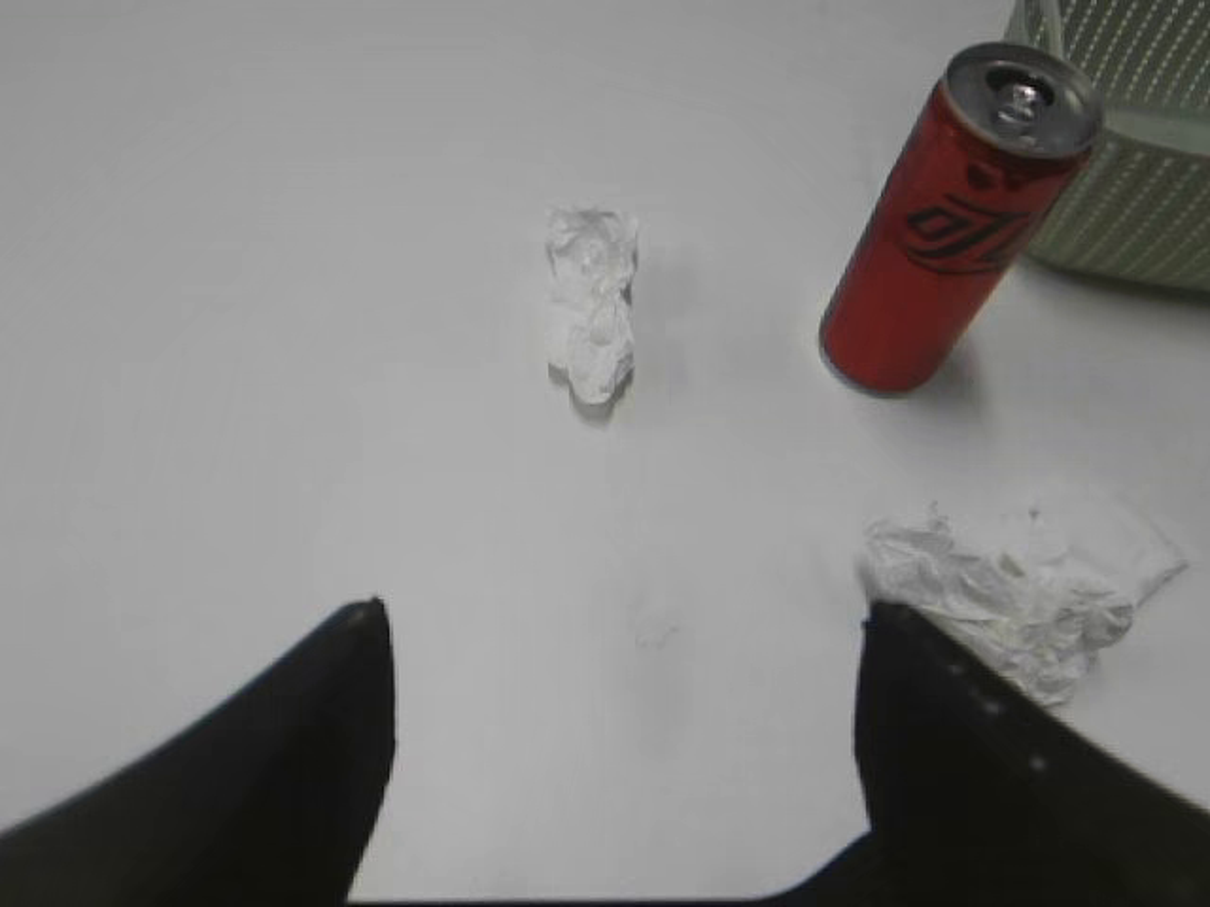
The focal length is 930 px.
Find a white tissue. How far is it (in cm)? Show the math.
Position in the image: (590, 240)
Edge pixels: (549, 306), (628, 306)
Size in the image = 628 - 549 = 79 px
True size: about 3.4 cm
Depth = focal length * true size / size in the image = 930 * 3.4 / 79 = 40.0 cm
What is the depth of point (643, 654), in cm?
34.0
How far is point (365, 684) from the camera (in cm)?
10.7
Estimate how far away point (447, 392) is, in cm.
39.2
